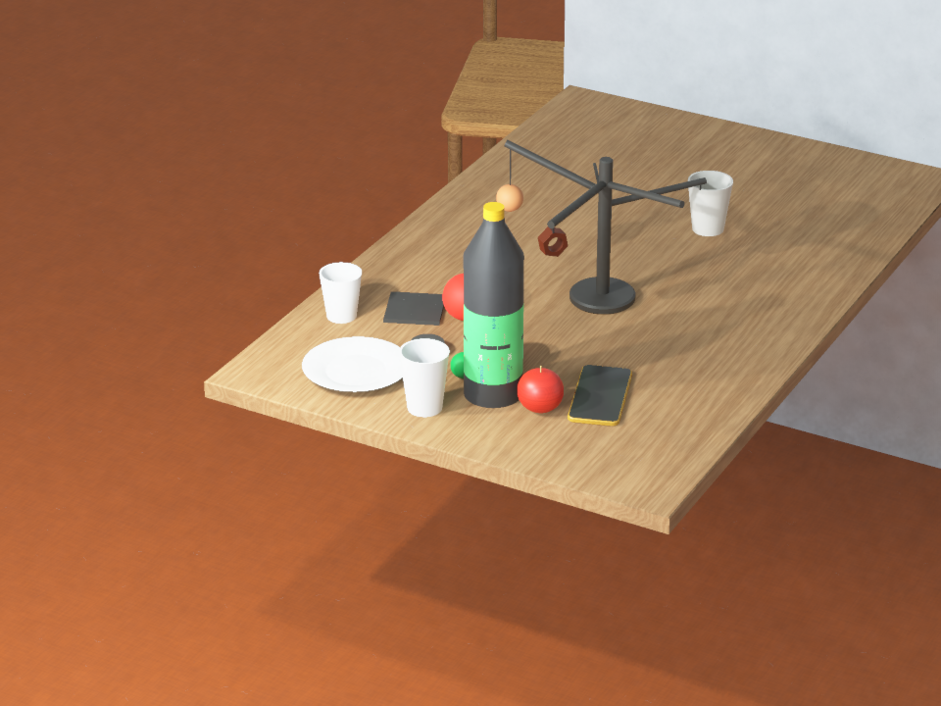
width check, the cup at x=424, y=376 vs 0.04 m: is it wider Yes
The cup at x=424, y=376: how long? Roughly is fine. 0.1 m
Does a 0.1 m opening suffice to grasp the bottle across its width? Yes
